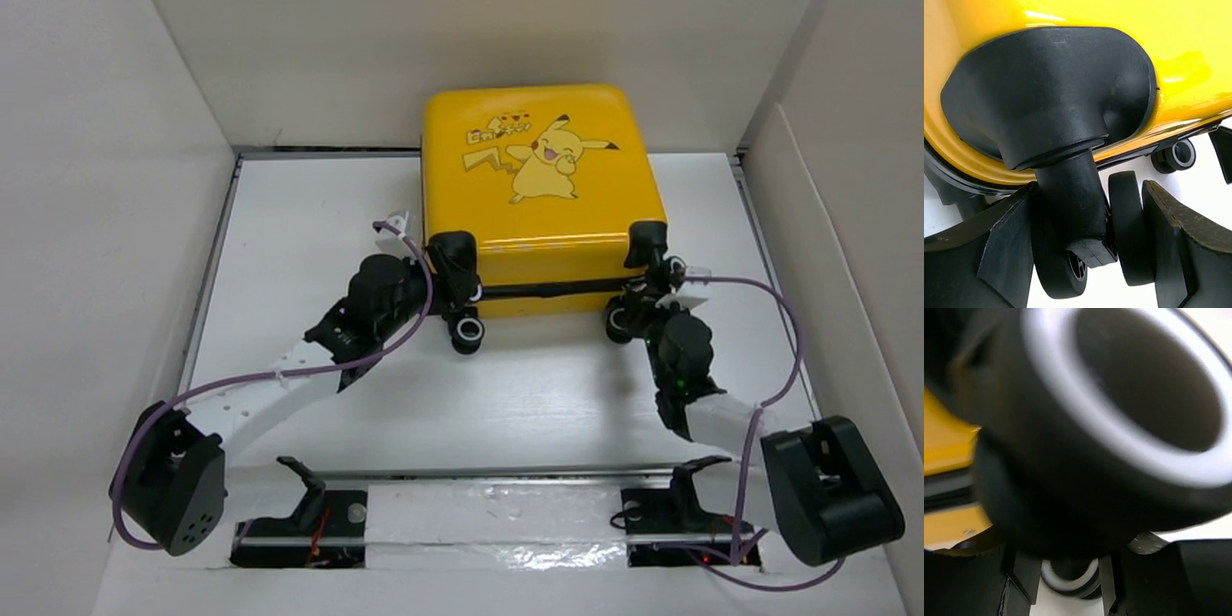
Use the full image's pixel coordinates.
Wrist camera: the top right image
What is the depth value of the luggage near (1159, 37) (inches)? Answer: 5.2 inches
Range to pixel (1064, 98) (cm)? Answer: 9.9 centimetres
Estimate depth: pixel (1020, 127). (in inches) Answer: 3.9 inches
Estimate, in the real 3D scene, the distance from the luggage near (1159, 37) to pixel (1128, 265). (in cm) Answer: 10.6 centimetres
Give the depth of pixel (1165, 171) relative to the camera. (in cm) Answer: 41.6 centimetres
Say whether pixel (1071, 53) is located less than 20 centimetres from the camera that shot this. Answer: Yep
